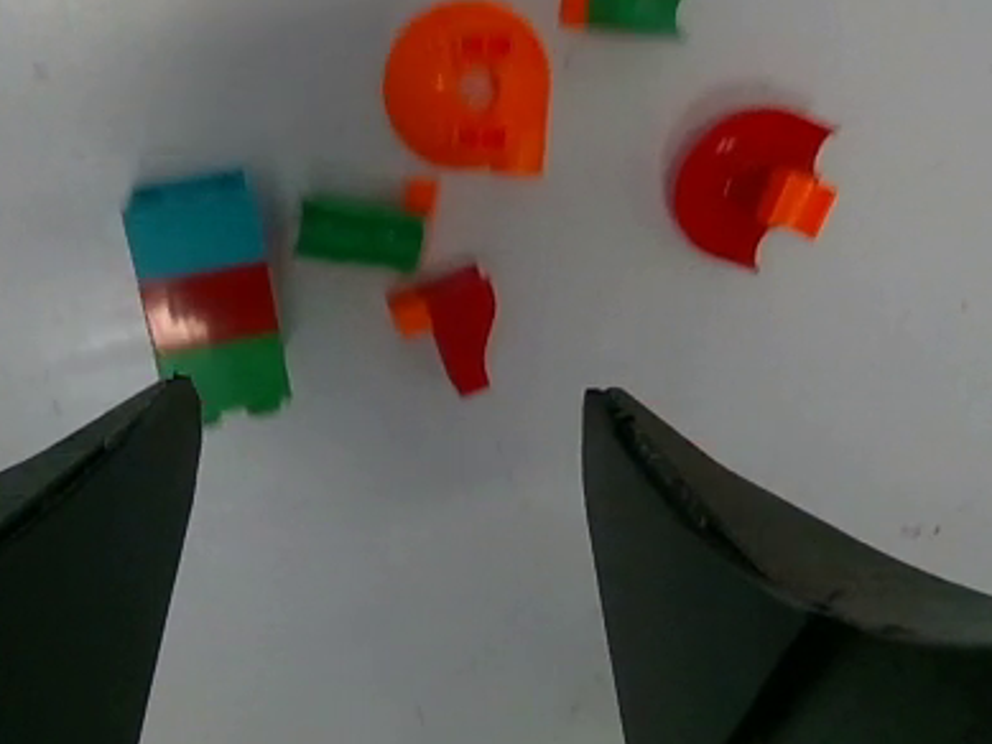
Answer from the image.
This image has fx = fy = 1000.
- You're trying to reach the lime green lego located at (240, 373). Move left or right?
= left
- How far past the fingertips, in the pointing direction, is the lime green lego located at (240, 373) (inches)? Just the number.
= 2.4
